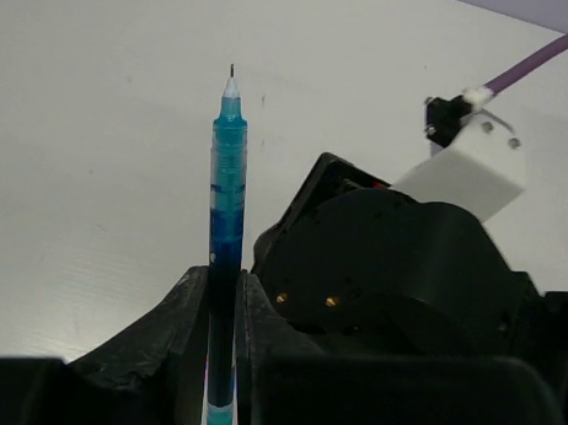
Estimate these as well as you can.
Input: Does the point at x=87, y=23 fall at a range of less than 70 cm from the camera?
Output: yes
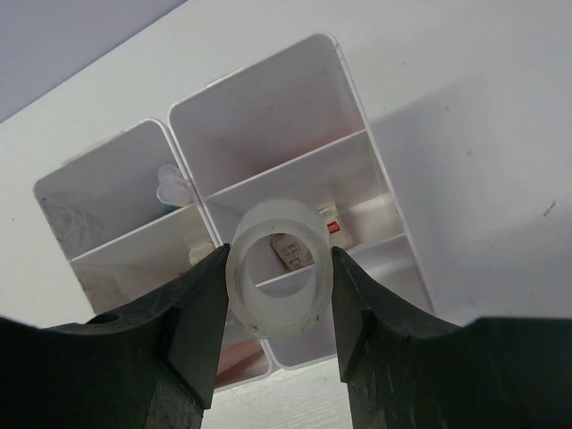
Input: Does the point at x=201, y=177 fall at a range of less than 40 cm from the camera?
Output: yes
